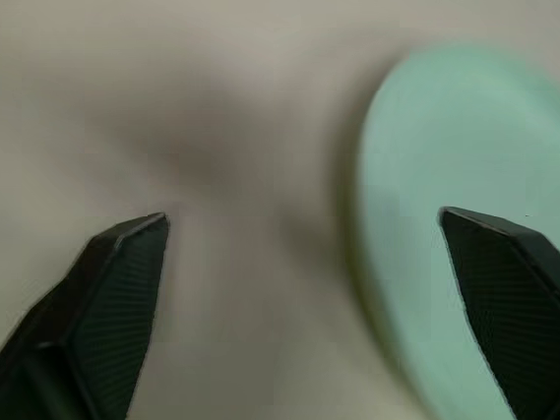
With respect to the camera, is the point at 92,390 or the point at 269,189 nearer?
the point at 92,390

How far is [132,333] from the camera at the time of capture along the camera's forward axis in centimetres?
7.5

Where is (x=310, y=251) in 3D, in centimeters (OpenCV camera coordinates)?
(1.0, 1.3, 12.8)

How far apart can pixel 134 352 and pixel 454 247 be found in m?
0.077

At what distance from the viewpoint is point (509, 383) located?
0.248 ft

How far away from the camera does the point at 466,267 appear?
0.300 feet

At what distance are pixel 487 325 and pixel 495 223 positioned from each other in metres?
0.021

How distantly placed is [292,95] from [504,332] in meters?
0.105

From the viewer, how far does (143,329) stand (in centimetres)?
8.0

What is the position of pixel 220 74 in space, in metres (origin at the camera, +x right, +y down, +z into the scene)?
(-0.021, -0.049, 0.137)

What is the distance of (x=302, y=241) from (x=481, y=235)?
57 mm

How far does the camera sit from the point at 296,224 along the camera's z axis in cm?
13.0

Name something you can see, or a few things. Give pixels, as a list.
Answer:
- green plate (433, 161)

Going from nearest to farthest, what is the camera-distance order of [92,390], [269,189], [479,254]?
[92,390] → [479,254] → [269,189]

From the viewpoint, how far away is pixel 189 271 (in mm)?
108

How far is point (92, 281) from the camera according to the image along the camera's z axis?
6.3 centimetres

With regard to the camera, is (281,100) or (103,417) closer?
(103,417)

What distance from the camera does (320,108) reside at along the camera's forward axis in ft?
0.492
